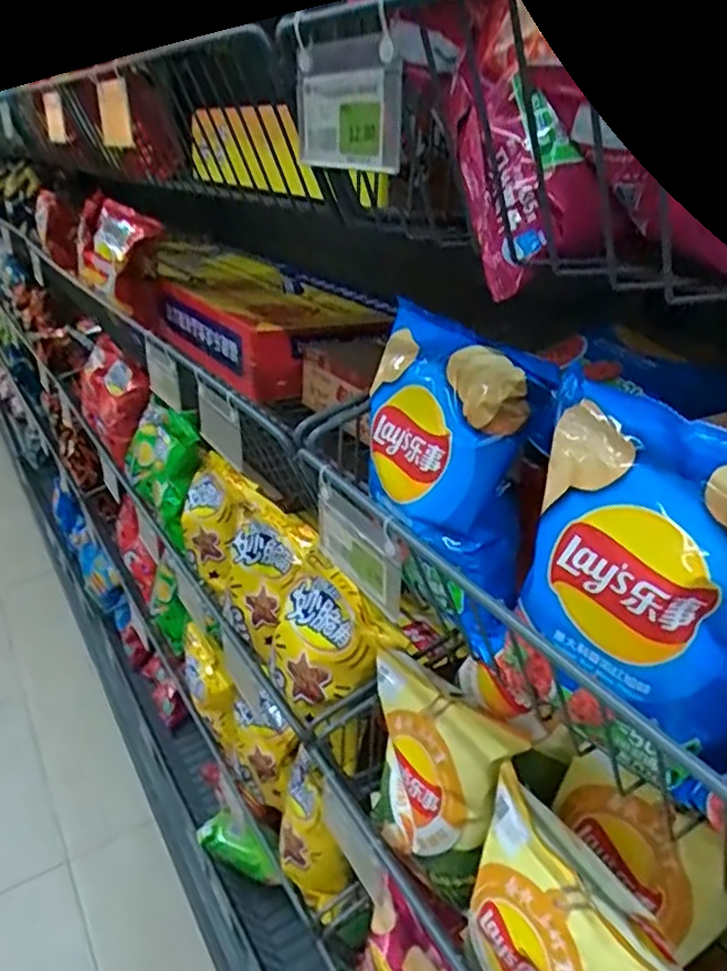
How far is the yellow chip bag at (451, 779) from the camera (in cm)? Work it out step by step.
Opposite edges: (387, 649), (464, 911)
True size ≈ 23.0 cm
Apparent size = √((464 - 387)² + (911 - 649)²) = 273 px
Focal length ≈ 700 px
Depth = focal length × true size / apparent size = 700 × 23.0 / 273 = 59.0 cm
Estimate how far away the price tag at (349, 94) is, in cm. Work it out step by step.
Opposite edges: (350, 37), (350, 170)
True size ≈ 6.7 cm
Apparent size = 170 - 37 = 133 px
Depth = focal length × true size / apparent size = 700 × 6.7 / 133 = 35.3 cm
